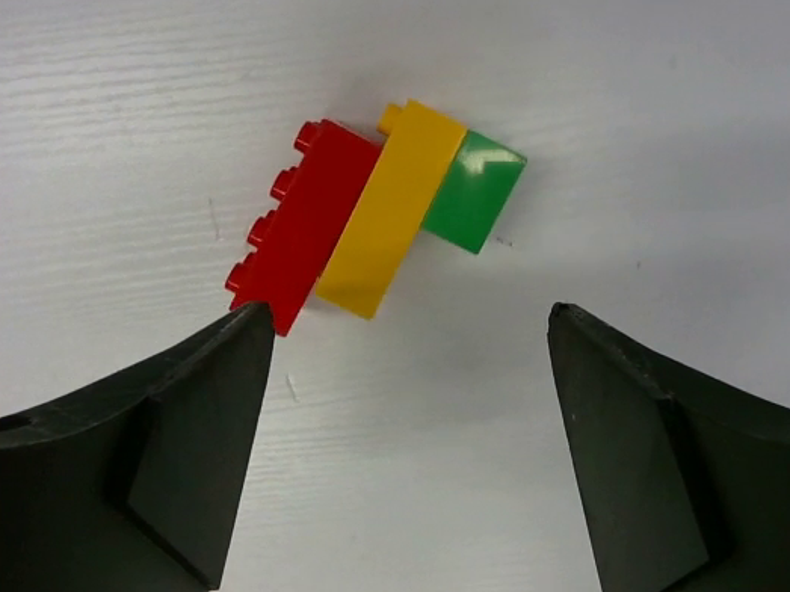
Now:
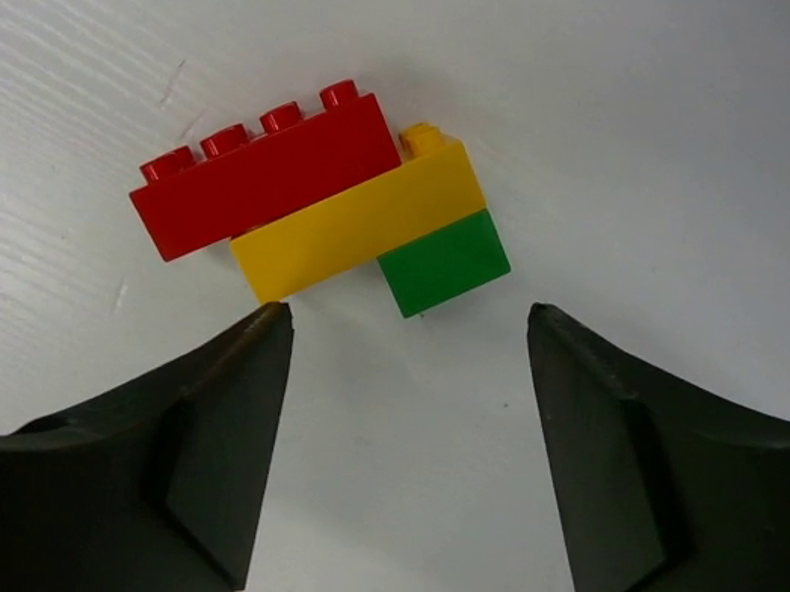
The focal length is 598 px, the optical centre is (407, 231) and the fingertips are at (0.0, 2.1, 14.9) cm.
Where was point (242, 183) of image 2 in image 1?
[290, 248]
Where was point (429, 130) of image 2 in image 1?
[389, 109]
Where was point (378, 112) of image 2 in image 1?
[339, 128]
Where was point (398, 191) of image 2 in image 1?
[394, 169]
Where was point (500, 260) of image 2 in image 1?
[514, 157]
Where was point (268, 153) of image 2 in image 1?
[288, 216]
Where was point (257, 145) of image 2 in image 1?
[278, 216]
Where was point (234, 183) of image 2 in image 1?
[285, 252]
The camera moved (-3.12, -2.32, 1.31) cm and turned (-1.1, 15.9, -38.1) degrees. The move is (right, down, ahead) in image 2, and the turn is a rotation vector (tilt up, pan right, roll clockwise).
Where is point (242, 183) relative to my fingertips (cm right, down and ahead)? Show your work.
Match in image 1: (290, 248)
Lens distortion: small
Corrected for the turn = (290, 248) rotated by (1.1, -15.9, 38.1) degrees = (136, 98)
Shift in x = 136 - 242 = -106 px
Pixels from centre = 136 - 407 = -271 px
Depth = (focal length * move right - pixels from centre * move ahead) / shift = (598 * (-3.12) - (-271) * 1.31) / (-106) = (-1865.76 - (-355.01)) / (-106) = -1510.75 / (-106) = 14.3 cm
Right of the camera = (x - centre x) * depth / focal length = (242 - 407) * 14.3 / 598 = -3.9 cm
Down from the camera = (y - centre y) * depth / focal length = (183 - 231) * 14.3 / 598 = -1.1 cm
Offset = (right, down, depth) - fingertips = (-3.9, -1.1, 14.3) - (0.0, 2.1, 14.9) = (-3.9, -3.2, -0.6) cm
Would closing now pinch that exact spot? no
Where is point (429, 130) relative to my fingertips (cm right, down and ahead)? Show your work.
Match in image 1: (389, 109)
Lens distortion: small
Corrected for the turn = (389, 109) rotated by (1.1, -15.9, 38.1) degrees = (317, 55)
Shift in x = 317 - 429 = -112 px
Pixels from centre = 317 - 407 = -90 px
Depth = (focal length * move right - pixels from centre * move ahead) / shift = (598 * (-3.12) - (-90) * 1.31) / (-112) = (-1865.76 - (-117.9)) / (-112) = -1747.86 / (-112) = 15.6 cm
Right of the camera = (x - centre x) * depth / focal length = (429 - 407) * 15.6 / 598 = 0.6 cm
Down from the camera = (y - centre y) * depth / focal length = (130 - 231) * 15.6 / 598 = -2.6 cm
Offset = (right, down, depth) - fingertips = (0.6, -2.6, 15.6) - (0.0, 2.1, 14.9) = (0.6, -4.7, 0.7) cm
Would closing now pinch that exact spot? no
